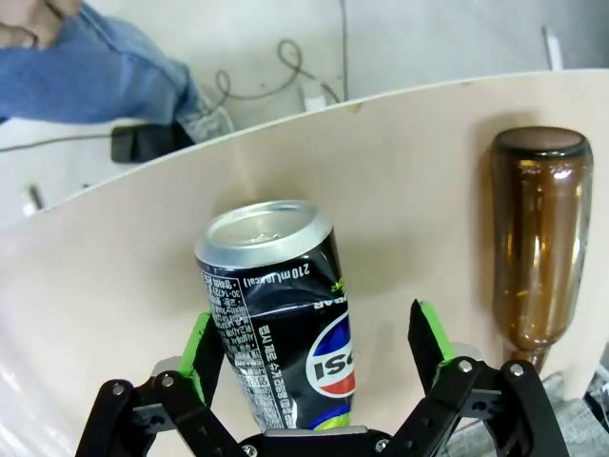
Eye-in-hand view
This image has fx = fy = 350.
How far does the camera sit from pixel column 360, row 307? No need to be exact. Roughly 16 centimetres.
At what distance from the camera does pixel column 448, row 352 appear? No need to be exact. Pixel column 448, row 352 sits about 10 centimetres away.
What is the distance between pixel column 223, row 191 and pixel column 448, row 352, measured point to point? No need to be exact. approx 10 centimetres
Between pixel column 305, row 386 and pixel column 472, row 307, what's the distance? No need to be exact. Around 11 centimetres.
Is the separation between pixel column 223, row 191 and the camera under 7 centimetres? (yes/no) no
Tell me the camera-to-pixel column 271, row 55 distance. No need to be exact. It's about 74 centimetres away.
